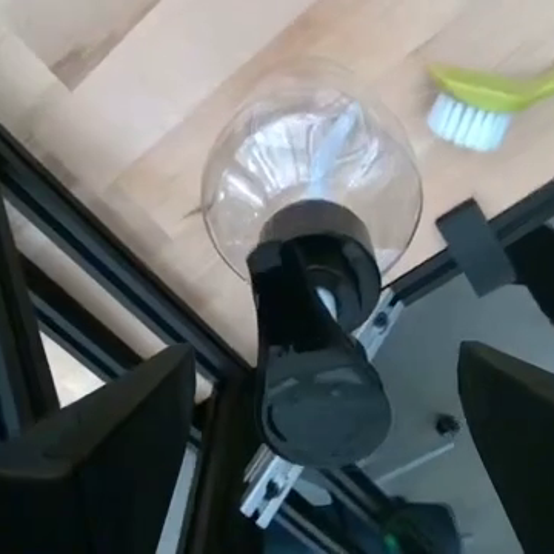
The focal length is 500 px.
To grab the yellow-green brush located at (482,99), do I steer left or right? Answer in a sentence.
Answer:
With the gripper as reference, the yellow-green brush located at (482,99) sits to the right.
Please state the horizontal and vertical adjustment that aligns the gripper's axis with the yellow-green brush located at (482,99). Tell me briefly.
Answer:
It's 77 millimeters to the right and 56 millimeters up.
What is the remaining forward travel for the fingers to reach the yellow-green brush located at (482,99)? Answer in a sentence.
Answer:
In the pointing direction, the distance still to close between the jaws and the yellow-green brush located at (482,99) is 139 millimeters.
